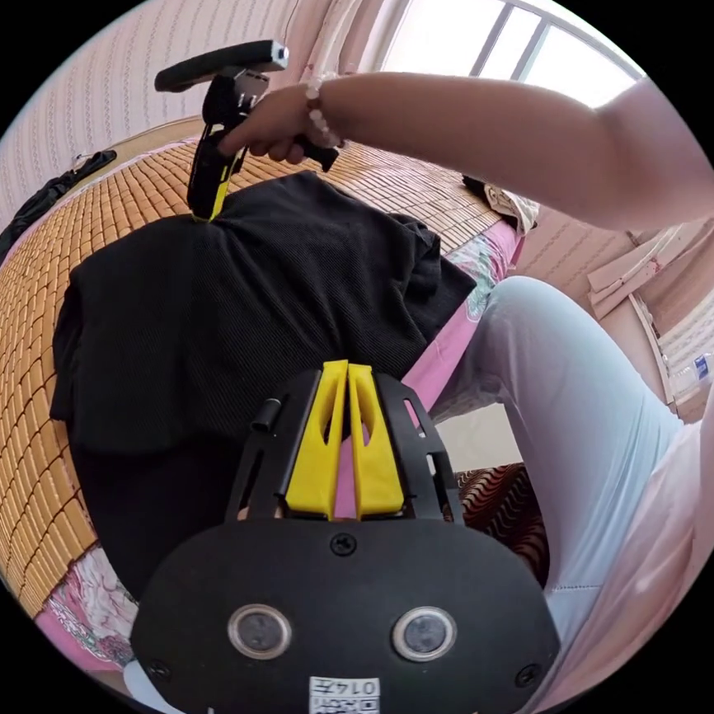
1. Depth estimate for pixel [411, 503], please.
6.0 cm
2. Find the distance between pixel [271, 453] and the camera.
7.2 cm
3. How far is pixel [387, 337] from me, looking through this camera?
23.9 cm
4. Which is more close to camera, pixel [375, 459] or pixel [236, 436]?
pixel [375, 459]
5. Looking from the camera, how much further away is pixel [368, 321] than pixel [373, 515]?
17.6 cm
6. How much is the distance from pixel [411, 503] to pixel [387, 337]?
19.0 cm
